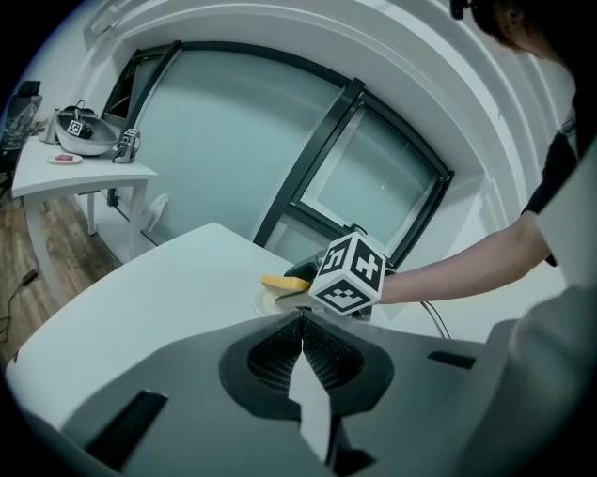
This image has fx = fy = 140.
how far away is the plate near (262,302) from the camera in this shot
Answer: About 0.27m
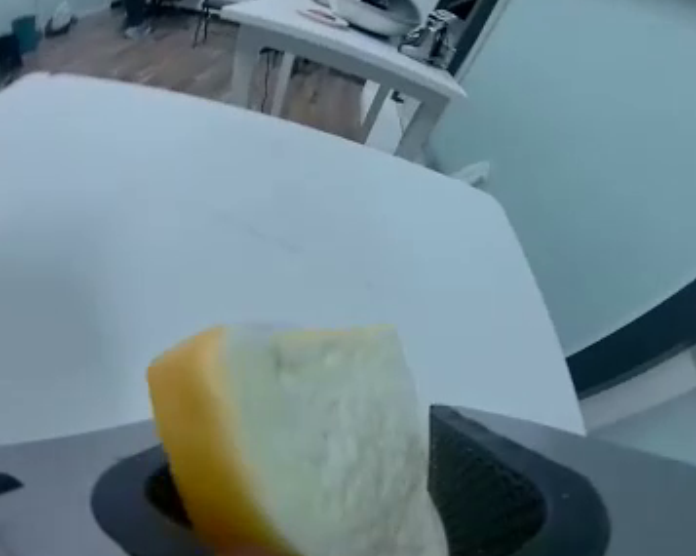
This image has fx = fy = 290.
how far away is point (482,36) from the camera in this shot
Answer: About 1.21m
